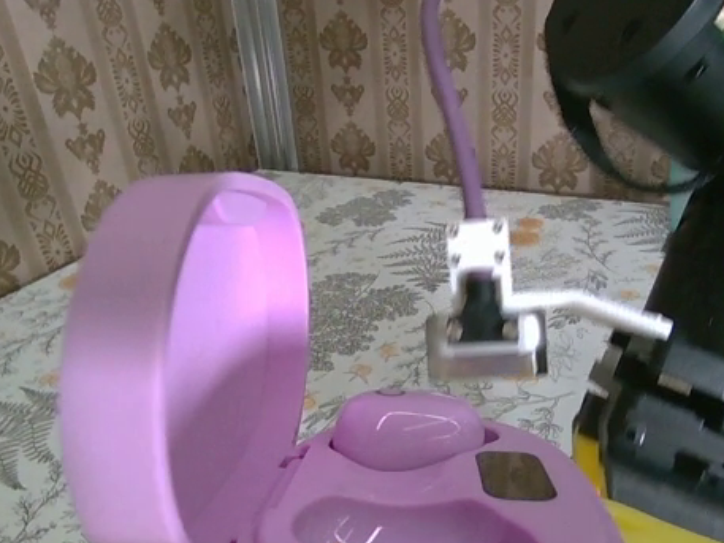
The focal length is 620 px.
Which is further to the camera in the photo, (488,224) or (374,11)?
(374,11)

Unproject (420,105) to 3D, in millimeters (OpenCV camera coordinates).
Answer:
(76, -210, 792)

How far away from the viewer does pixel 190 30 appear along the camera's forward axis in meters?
0.761

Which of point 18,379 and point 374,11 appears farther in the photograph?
point 374,11

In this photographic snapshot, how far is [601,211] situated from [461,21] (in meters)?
0.278

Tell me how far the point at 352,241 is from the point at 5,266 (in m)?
0.315

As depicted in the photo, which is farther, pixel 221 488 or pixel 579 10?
pixel 579 10

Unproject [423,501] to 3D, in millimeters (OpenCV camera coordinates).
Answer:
(7, 25, 66)

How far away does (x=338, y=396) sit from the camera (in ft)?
1.298

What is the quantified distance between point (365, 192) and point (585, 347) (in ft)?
1.308

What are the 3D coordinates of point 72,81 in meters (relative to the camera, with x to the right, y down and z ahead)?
(-0.276, -0.181, 0.630)

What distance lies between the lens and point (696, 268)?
187mm

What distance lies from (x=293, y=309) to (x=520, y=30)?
0.690 metres

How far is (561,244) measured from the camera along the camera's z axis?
57.7 centimetres

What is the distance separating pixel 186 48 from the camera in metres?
0.756

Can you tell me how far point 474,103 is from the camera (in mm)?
759

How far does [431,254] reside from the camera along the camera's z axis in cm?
58.2

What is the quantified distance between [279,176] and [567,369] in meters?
0.542

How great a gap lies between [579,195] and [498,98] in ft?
0.503

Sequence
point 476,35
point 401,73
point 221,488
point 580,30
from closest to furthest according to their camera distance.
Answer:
point 221,488
point 580,30
point 476,35
point 401,73

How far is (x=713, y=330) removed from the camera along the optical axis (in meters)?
0.177

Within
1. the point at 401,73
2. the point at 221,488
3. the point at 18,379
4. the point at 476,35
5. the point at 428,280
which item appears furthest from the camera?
the point at 401,73

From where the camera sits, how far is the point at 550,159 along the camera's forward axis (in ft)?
2.434
